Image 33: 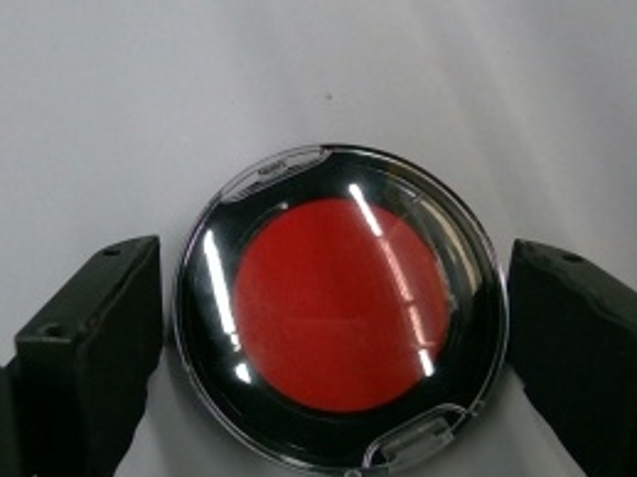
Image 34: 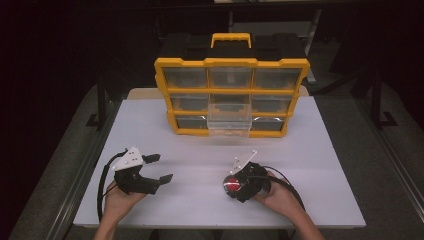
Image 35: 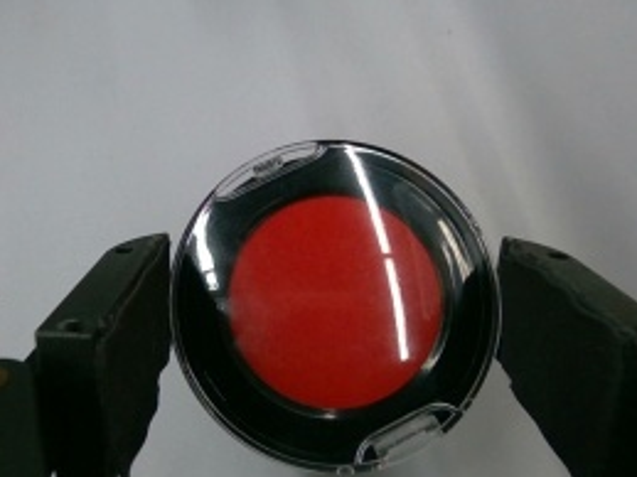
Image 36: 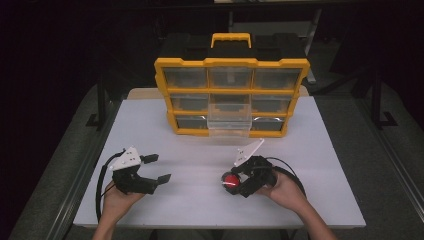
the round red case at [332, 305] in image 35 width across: 0.054 m
